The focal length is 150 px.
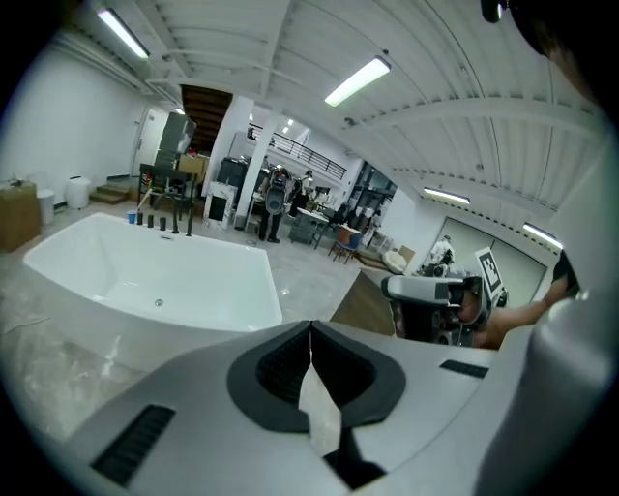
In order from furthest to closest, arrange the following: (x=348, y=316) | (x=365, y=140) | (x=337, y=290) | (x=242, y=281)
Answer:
1. (x=365, y=140)
2. (x=337, y=290)
3. (x=348, y=316)
4. (x=242, y=281)

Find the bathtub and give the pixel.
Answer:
(154, 276)

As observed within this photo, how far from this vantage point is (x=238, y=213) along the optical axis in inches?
110.20

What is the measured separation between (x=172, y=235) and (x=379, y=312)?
4.737 feet

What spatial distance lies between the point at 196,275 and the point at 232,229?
7.669 ft

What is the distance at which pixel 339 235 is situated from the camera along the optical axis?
3639mm

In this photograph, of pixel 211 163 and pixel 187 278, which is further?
pixel 211 163

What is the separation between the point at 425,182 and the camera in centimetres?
291.9

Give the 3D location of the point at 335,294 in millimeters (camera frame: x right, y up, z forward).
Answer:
(380, -643, 2000)

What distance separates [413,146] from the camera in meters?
2.060

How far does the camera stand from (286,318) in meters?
1.303

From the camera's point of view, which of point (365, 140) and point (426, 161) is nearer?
point (426, 161)

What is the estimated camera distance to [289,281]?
1.885 meters

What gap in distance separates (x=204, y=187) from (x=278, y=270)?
2.388 meters

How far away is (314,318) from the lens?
1440 millimetres

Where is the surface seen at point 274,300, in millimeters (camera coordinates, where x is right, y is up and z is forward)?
(-165, -249, 680)

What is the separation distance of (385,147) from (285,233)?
3.088 m

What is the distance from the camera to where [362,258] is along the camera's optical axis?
4137 mm
